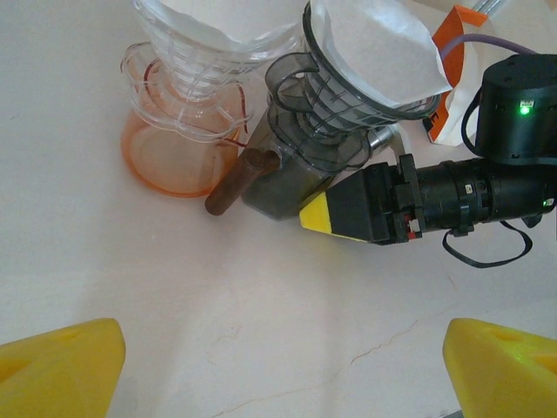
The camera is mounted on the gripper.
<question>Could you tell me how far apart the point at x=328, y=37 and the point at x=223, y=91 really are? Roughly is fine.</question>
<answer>About 89 millimeters</answer>
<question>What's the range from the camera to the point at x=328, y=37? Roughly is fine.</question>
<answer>About 187 millimeters</answer>
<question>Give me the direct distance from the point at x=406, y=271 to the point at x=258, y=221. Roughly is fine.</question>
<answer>About 175 millimeters</answer>
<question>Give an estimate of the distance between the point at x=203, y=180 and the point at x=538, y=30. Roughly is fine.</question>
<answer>About 825 millimeters</answer>
